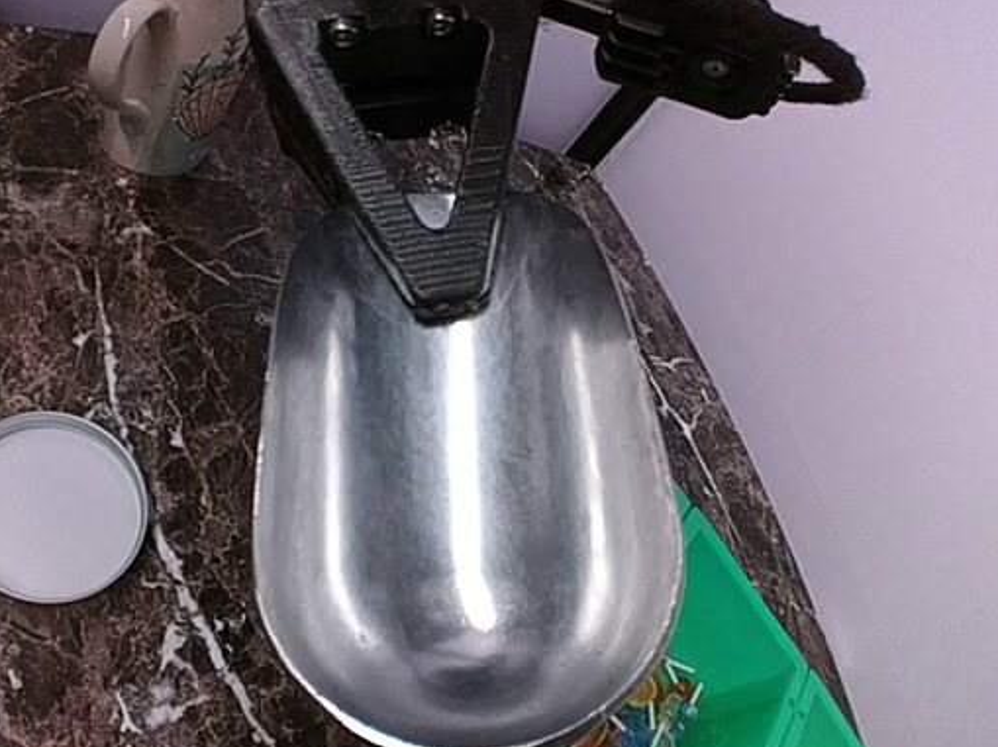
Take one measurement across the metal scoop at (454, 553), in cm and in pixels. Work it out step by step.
True size ≈ 6.9 cm
Opposite edges: (255, 569), (681, 535)
Size in the image = √((681 - 255)² + (569 - 535)²) = 427 px
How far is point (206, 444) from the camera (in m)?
0.30
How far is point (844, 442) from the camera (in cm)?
52.3
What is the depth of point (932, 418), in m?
0.46
